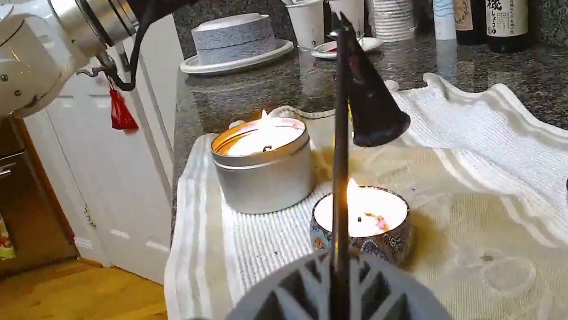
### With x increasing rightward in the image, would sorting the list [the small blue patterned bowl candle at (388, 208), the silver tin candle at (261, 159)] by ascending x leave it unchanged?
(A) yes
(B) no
(B)

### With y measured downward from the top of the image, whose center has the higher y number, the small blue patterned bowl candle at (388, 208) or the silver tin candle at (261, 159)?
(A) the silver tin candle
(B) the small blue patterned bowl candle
(B)

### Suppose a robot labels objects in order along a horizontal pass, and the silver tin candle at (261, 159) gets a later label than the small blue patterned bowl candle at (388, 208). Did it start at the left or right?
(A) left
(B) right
(B)

